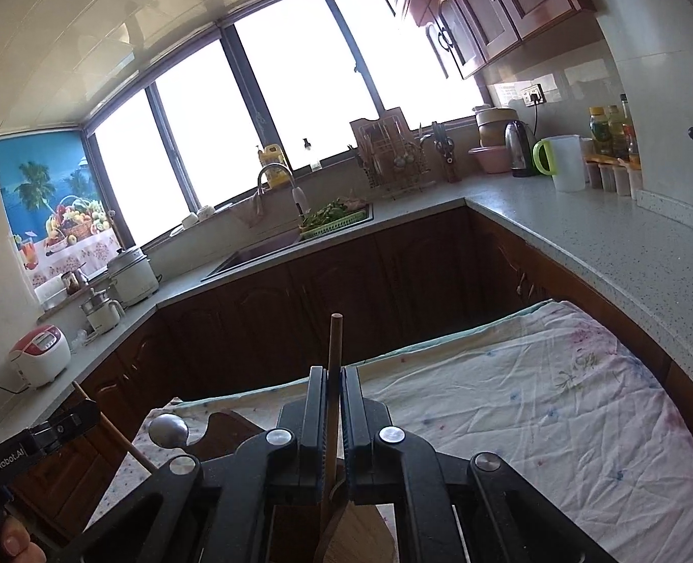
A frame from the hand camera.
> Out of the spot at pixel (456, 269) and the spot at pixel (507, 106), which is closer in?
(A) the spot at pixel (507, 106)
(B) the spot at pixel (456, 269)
B
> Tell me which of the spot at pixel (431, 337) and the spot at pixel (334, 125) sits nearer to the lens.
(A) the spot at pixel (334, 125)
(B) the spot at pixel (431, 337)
B
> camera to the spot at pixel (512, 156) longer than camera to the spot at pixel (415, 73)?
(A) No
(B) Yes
A
